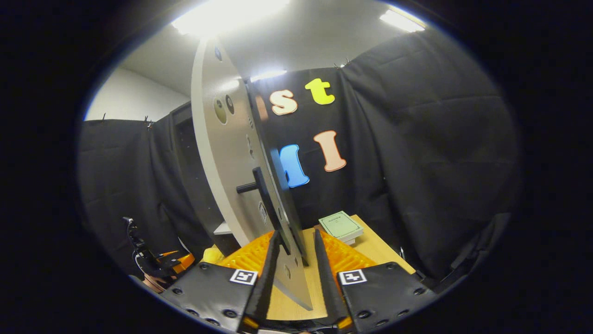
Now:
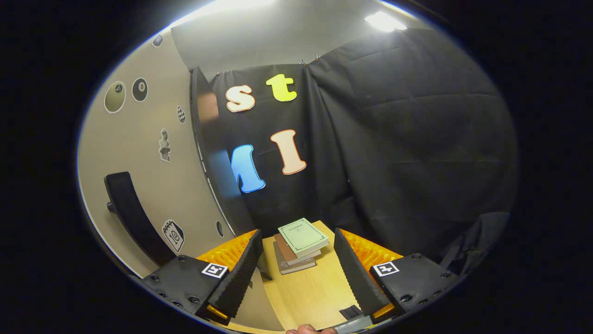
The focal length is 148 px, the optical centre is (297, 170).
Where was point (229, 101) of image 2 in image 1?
[273, 105]
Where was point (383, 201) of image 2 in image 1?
[414, 198]
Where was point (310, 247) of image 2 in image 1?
[345, 237]
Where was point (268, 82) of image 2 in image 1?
[306, 87]
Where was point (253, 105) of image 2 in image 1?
[296, 108]
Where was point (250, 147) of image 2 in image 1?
[296, 147]
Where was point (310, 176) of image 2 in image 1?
[349, 173]
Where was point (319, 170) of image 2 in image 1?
[357, 168]
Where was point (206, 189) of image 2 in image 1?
[270, 181]
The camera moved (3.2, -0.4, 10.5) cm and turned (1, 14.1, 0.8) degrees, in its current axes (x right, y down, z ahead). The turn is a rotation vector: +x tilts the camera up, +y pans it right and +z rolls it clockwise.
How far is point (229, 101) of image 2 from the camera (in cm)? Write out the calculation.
Same point in image 1: (273, 105)
Lens distortion: too large to triangulate
Depth by eye ≈ 78.1 cm
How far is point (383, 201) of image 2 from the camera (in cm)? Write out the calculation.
Same point in image 1: (414, 198)
Lens distortion: too large to triangulate
Depth by eye ≈ 73.3 cm
